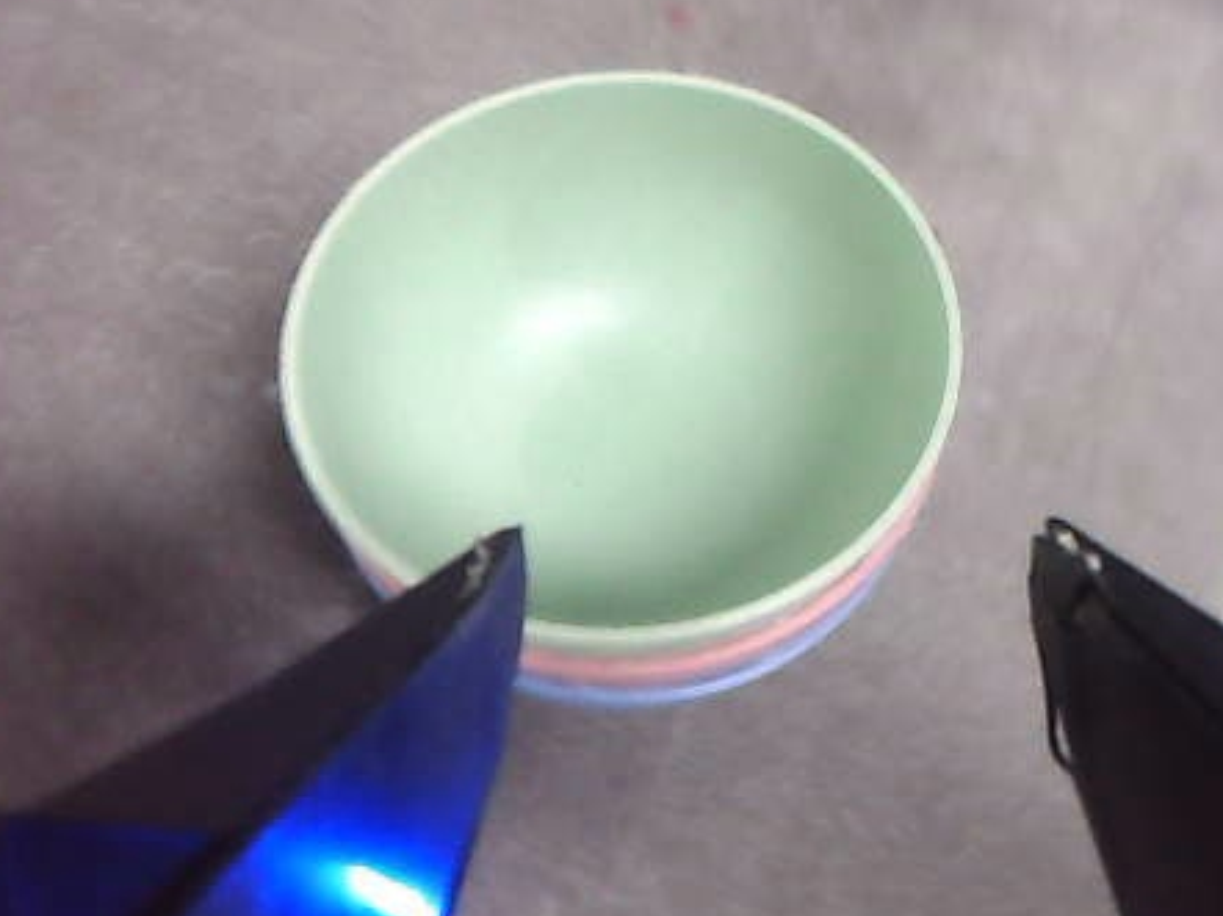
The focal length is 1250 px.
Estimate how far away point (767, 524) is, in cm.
33.0
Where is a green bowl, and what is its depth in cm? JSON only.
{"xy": [635, 316], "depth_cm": 36.2}
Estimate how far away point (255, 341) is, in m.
0.389
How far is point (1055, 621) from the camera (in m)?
0.124
